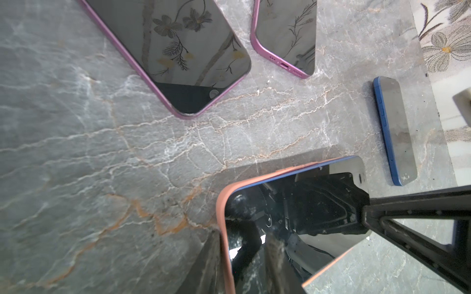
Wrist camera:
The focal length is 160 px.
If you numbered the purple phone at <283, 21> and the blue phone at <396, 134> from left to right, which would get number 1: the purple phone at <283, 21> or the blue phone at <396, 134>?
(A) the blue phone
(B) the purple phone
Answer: B
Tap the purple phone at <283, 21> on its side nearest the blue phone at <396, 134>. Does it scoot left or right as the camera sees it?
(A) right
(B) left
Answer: B
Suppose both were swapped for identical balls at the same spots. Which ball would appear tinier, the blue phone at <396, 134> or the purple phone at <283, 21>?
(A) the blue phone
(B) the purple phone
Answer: A
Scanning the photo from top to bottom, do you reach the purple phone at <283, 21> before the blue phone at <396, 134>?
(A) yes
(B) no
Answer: A
